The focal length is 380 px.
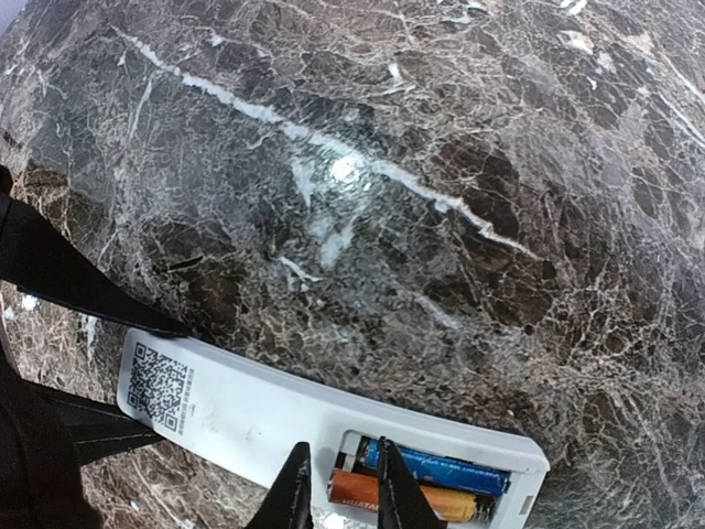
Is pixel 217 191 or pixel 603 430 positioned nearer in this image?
pixel 603 430

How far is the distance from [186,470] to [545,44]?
0.23 metres

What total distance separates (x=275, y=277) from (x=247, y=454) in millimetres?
62

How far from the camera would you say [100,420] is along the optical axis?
0.367 ft

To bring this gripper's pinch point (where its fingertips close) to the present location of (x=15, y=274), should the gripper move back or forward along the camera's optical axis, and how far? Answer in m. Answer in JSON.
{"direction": "back", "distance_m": 0.026}

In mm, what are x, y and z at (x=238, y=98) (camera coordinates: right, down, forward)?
(-45, -72, 149)

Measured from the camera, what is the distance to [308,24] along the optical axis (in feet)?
0.48

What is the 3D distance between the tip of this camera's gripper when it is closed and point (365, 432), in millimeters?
10

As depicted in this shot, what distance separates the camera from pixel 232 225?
5.54 inches

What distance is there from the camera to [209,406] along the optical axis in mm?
110

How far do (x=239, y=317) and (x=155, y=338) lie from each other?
0.03 m

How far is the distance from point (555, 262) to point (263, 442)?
0.361ft

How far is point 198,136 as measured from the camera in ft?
0.50

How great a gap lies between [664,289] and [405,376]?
100mm

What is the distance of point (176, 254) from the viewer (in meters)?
0.14

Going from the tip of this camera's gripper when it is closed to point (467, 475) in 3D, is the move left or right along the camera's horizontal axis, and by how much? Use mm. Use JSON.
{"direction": "right", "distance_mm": 35}

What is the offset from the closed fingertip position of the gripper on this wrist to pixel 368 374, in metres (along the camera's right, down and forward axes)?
(0.008, -0.016, 0.028)

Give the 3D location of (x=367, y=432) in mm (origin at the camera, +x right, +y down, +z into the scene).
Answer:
(7, 47, 100)

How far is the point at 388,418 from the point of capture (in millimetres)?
101

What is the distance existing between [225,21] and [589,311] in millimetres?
208

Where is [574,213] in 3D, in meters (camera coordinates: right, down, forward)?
(0.080, -0.018, 0.113)

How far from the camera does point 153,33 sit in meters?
0.17

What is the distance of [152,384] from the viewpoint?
11.6 centimetres

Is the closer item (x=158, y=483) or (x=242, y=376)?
(x=242, y=376)

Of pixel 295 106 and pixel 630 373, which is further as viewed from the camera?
pixel 295 106
